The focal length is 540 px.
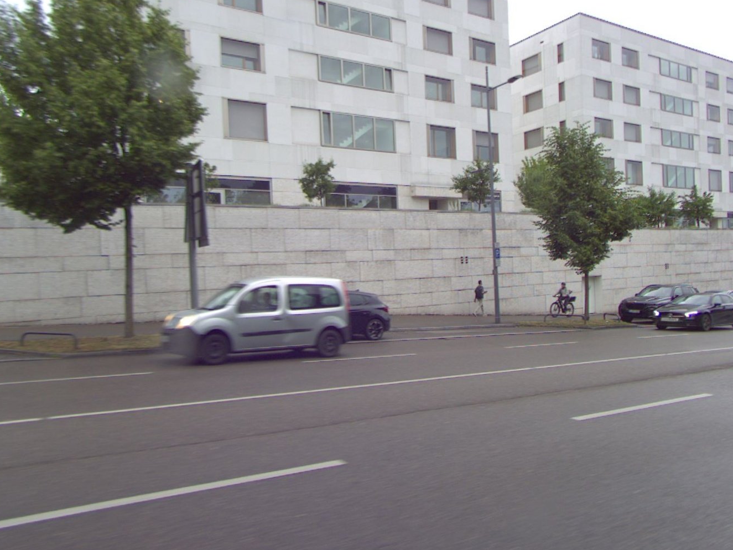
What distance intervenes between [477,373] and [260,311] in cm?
467

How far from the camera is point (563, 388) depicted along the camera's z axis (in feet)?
26.6

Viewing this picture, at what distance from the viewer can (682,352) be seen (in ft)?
42.1

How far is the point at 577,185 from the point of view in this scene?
77.1ft

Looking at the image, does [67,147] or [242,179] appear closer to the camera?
[67,147]

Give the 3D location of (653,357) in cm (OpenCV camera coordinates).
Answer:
(610, 170, 1200)

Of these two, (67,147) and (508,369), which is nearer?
(508,369)

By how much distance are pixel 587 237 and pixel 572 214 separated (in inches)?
45.3

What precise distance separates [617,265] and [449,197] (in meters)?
14.3

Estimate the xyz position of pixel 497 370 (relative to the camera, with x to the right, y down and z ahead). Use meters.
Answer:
(2.32, 1.64, 9.89)

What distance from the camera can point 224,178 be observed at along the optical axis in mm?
26685

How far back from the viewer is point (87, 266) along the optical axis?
18.7 meters

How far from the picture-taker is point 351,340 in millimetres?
12717

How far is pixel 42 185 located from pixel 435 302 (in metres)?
19.5

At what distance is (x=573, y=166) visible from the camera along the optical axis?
23.1 meters

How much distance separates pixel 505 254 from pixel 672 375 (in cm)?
2163

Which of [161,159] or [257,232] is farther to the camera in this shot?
[257,232]

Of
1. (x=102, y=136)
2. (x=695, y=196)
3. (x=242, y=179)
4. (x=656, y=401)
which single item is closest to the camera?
(x=656, y=401)

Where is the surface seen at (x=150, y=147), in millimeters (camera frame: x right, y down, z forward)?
(-4808, -2712, 11816)

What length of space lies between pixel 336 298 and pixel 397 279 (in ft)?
45.6

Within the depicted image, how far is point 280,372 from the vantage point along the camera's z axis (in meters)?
9.32

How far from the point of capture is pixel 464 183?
30585mm

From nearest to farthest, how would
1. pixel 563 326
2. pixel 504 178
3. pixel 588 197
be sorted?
pixel 563 326 → pixel 588 197 → pixel 504 178
